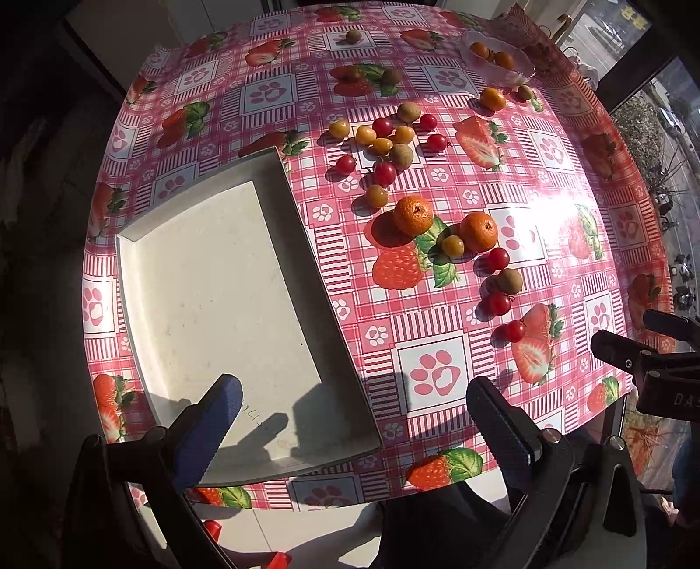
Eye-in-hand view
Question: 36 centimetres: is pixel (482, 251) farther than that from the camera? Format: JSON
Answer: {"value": false}

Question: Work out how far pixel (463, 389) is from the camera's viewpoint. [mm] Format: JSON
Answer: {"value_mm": 237}

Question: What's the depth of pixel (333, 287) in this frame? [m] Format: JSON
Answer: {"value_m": 0.246}

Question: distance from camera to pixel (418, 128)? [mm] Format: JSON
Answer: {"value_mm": 263}

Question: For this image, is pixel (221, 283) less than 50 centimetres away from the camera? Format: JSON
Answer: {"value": true}

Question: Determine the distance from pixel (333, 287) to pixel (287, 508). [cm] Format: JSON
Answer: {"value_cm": 24.2}

